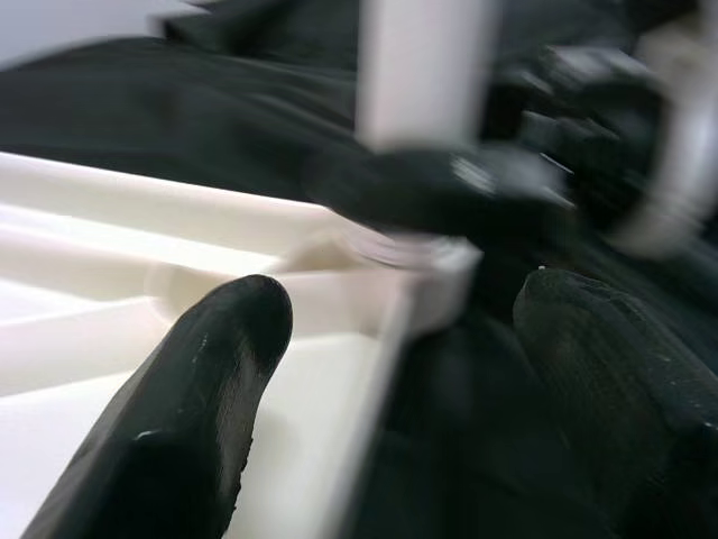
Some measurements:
| depth margin the spot at (258, 234) over the spot at (233, 343) | 5 inches |
| the spot at (296, 279) z distance from camera | 7 inches |
| far object the spot at (366, 237) vs the spot at (531, 186) | the spot at (366, 237) |
| the spot at (422, 79) camera distance | 6 inches |
